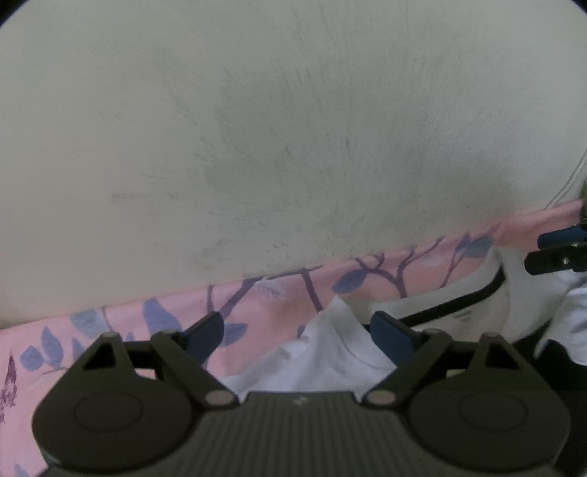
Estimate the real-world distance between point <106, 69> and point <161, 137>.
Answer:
0.059 meters
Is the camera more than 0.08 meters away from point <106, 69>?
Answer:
yes
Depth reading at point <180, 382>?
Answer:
0.067 meters
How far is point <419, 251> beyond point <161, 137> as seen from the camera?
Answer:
0.066 meters
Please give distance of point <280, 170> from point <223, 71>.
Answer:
0.079 meters
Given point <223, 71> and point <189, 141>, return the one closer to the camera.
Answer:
point <223, 71>
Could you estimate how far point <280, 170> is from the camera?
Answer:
0.181 meters
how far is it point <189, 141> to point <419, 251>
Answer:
0.187 meters
